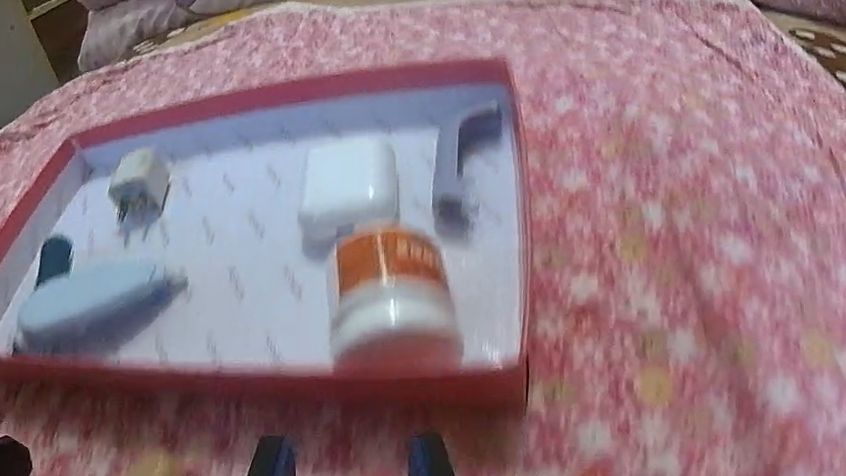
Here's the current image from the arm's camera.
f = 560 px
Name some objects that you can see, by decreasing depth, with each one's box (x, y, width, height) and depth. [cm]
1. white power plug: [108, 147, 63, 74]; 27.2 cm
2. gray plastic part: [432, 101, 69, 124]; 24.6 cm

